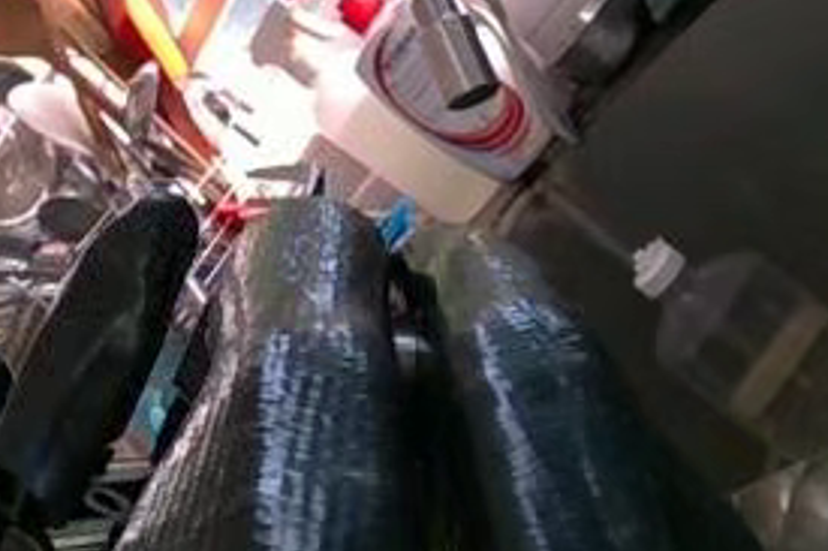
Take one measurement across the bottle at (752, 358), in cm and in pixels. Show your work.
Physical size ≈ 7.6 cm
Edges: (716, 404), (805, 294)
Apparent size = sqrt((805 - 716)^2 + (404 - 294)^2) = 141 px
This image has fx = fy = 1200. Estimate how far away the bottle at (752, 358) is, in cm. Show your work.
Depth = focal length * physical size / apparent size = 1200 * 7.6 / 141 = 64.7 cm
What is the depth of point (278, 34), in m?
0.85
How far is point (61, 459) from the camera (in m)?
0.26
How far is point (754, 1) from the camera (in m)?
0.62
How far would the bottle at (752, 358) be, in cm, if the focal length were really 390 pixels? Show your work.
Depth = focal length * physical size / apparent size = 390 * 7.6 / 141 = 21.0 cm
